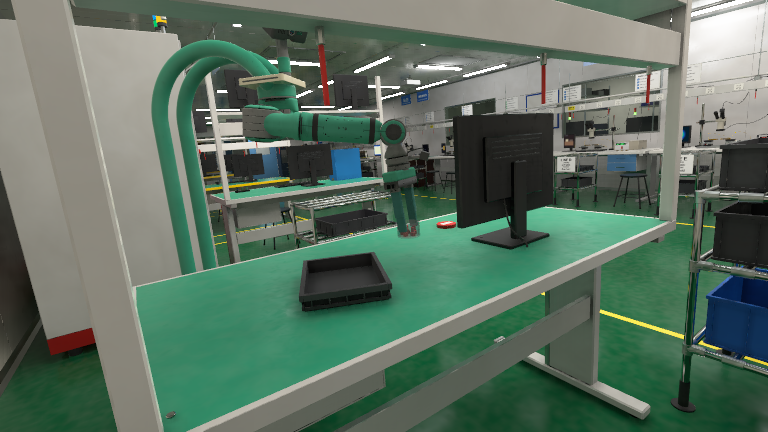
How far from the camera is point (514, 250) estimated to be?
1087 mm

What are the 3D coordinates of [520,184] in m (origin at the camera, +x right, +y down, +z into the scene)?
(0.424, -0.098, 1.138)

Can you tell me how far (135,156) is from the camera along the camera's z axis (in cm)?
230.0

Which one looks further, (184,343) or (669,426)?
(669,426)

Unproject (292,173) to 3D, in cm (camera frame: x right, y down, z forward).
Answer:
(-88.2, -41.0, 353.4)

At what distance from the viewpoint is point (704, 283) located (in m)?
2.575

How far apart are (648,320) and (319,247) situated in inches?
80.05

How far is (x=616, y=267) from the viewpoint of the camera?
2997 mm

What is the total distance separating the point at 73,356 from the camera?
226.7 cm

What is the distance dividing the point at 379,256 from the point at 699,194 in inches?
46.08

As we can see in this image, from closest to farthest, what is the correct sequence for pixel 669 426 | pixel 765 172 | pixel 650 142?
1. pixel 765 172
2. pixel 669 426
3. pixel 650 142

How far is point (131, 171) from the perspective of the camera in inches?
90.42

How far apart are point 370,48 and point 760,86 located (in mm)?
4919

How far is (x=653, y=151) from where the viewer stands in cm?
513.7

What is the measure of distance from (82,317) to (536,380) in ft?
8.568

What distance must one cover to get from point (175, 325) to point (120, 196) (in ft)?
6.434

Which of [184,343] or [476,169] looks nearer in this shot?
[184,343]

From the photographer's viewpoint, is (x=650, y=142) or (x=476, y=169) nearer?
(x=476, y=169)

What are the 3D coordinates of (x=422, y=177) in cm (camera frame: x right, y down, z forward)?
(94.8, -94.8, 903.2)

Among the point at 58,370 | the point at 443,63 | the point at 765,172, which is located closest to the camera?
the point at 765,172

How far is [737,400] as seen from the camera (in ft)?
4.879

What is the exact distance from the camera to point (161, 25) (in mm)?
2401

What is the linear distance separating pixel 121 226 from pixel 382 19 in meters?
2.427
